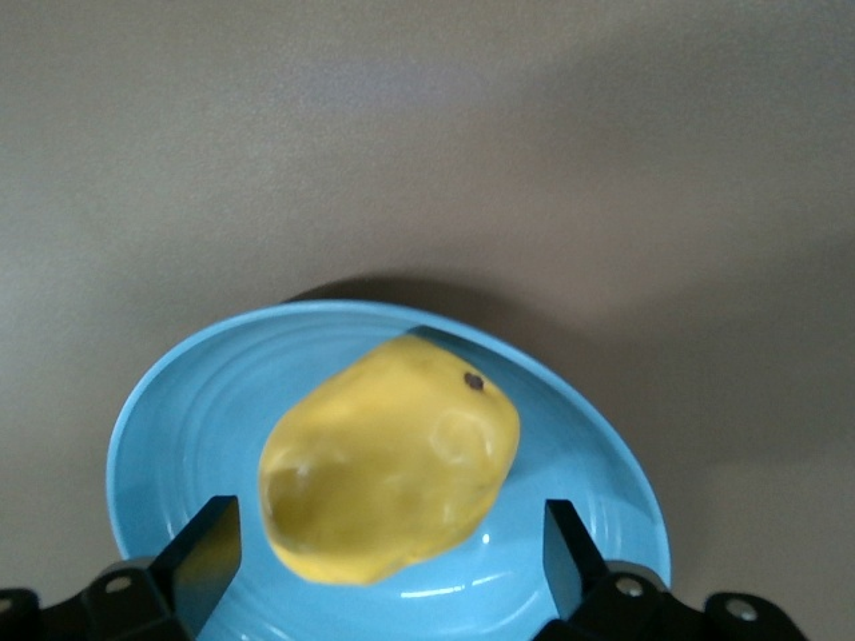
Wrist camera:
Would tapping the blue plate at (175, 428) from the left move it closer to the middle of the image?
yes
Which side edge of the frame is the blue plate at (175, 428) farthest from: right or left?
right
